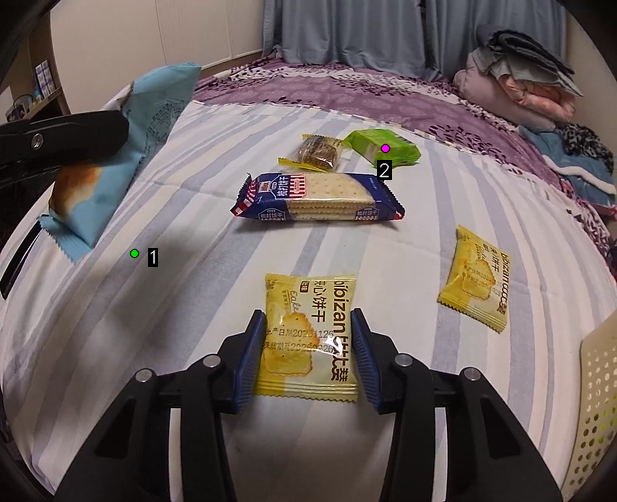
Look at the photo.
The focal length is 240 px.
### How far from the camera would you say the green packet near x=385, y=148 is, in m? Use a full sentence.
The depth at the green packet near x=385, y=148 is 0.221 m.

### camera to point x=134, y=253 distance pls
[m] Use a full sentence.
Relative to the camera, point x=134, y=253 sits at a depth of 0.165 m.

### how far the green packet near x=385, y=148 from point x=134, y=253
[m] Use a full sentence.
Going straight from the green packet near x=385, y=148 to point x=134, y=253 covers 0.262 m.

